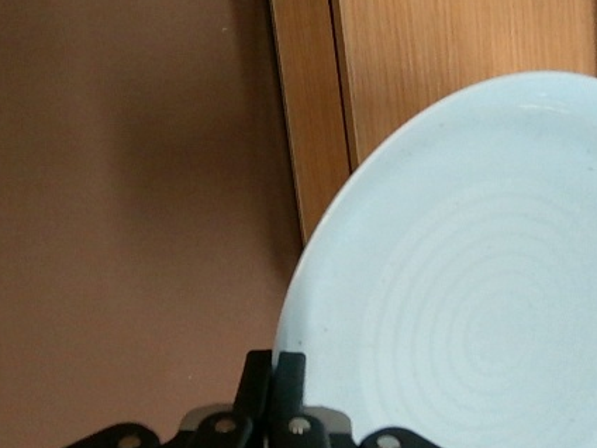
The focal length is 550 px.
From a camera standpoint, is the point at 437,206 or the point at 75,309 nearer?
the point at 437,206

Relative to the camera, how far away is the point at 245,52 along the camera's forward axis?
409 mm

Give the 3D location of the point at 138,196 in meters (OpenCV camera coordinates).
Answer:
(-0.119, -0.021, 0.408)

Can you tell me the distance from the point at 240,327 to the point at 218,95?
18.5 centimetres

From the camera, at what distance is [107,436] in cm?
11.4

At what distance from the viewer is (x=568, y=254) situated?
0.596 ft

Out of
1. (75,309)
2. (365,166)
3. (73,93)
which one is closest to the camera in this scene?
(365,166)

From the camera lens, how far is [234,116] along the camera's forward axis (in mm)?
416

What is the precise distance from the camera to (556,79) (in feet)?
0.50

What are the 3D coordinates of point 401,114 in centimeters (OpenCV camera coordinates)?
(5.3, -5.6, 27.4)

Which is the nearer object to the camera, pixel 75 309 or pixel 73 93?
pixel 73 93

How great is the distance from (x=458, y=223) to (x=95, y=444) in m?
0.11

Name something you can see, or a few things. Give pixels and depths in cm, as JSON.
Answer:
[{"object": "wooden floor", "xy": [452, 3], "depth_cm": 27.0}, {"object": "pale blue plate", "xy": [521, 299], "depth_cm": 18.2}]

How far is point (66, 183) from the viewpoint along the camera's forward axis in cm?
39.4

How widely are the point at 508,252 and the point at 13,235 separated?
0.34m

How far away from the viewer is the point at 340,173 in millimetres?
420

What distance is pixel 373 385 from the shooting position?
6.89 inches

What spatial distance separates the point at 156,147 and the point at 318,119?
0.12m
